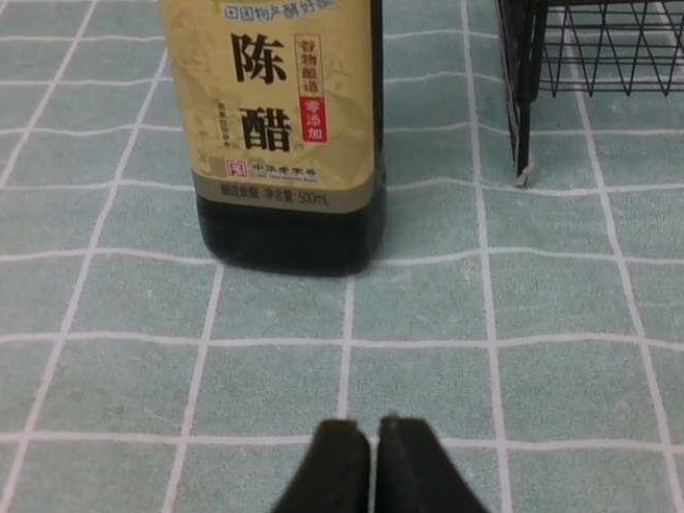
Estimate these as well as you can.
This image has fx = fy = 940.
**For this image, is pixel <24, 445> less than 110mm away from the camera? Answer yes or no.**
No

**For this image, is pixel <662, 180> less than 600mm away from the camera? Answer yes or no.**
Yes

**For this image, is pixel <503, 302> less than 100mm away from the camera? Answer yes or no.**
No

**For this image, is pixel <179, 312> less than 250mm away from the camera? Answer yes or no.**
No

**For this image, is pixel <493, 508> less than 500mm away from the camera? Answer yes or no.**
Yes

